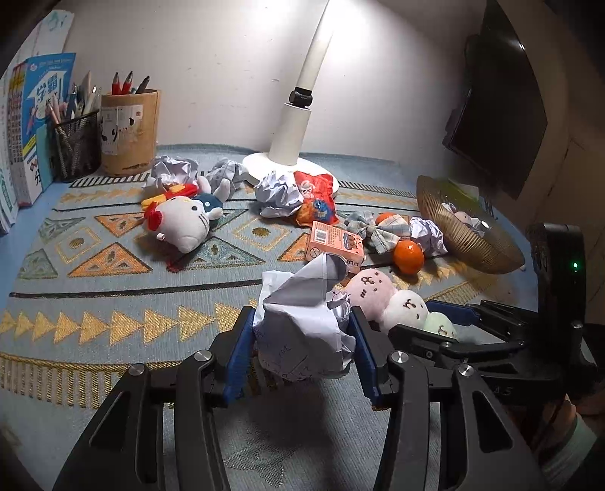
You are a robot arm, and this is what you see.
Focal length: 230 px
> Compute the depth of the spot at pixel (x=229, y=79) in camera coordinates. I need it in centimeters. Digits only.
29.3
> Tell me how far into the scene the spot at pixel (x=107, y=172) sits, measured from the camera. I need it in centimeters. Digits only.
23.6
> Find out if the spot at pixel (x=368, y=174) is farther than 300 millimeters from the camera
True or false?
True
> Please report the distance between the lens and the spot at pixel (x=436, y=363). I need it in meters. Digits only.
0.111
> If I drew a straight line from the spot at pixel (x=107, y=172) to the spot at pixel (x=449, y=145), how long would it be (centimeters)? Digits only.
68.2
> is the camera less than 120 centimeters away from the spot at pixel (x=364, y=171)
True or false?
True
